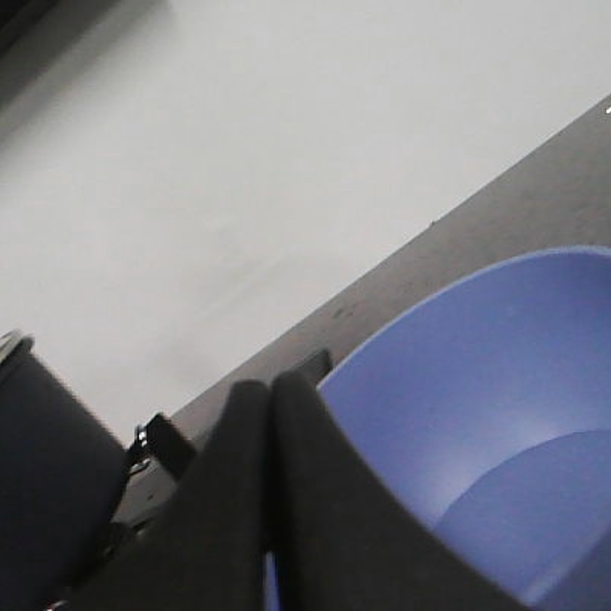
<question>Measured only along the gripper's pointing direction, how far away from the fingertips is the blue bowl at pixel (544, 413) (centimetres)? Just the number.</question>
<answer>11.9</answer>
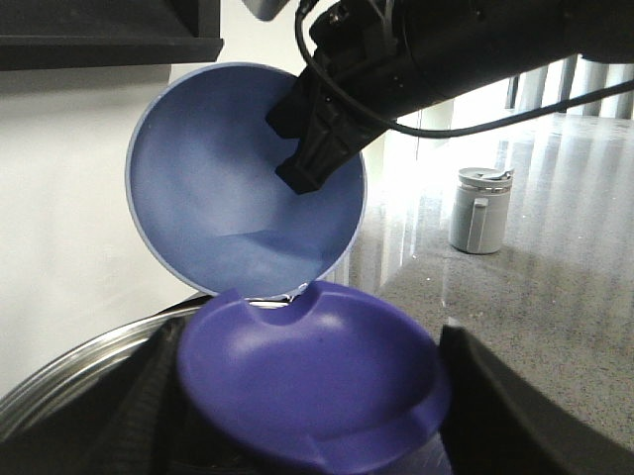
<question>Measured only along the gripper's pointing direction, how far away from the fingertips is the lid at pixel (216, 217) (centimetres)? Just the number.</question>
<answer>20.9</answer>
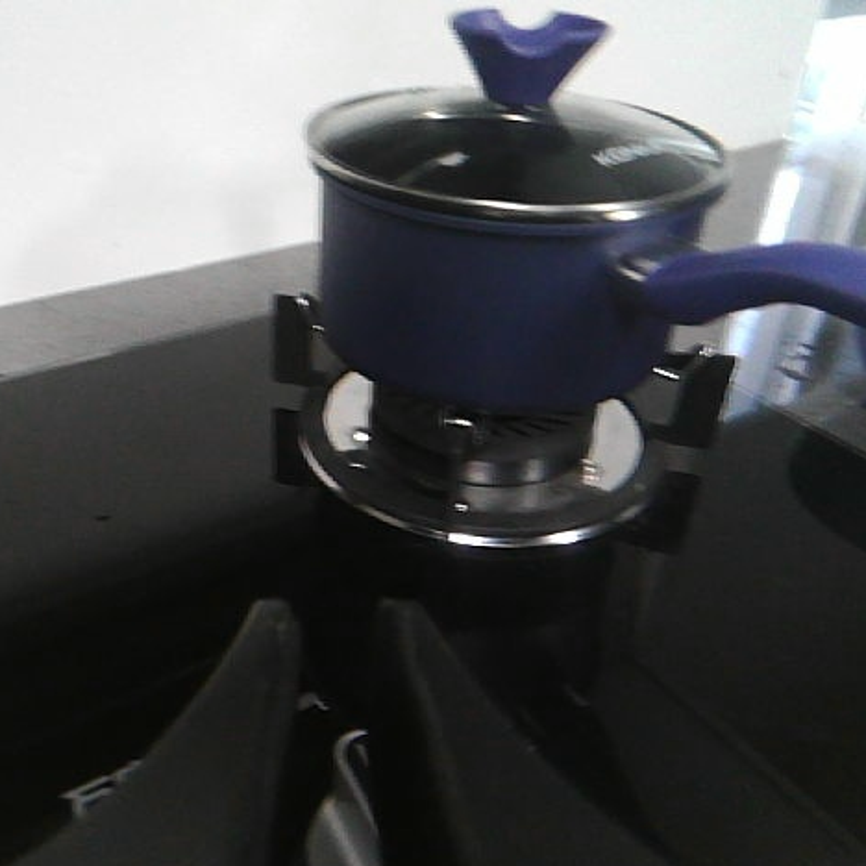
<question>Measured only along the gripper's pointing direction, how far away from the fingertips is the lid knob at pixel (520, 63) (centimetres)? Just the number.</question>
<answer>25.4</answer>
